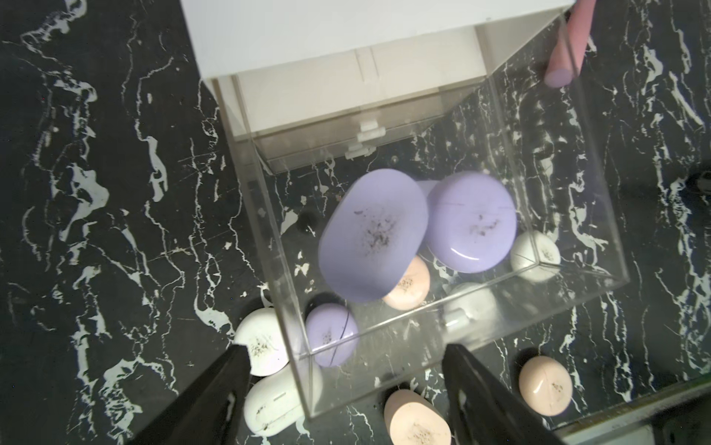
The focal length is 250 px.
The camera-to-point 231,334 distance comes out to 8.5 inches.
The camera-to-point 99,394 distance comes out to 7.8 inches.
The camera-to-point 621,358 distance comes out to 10.8 inches.
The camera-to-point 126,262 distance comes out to 8.1 inches.
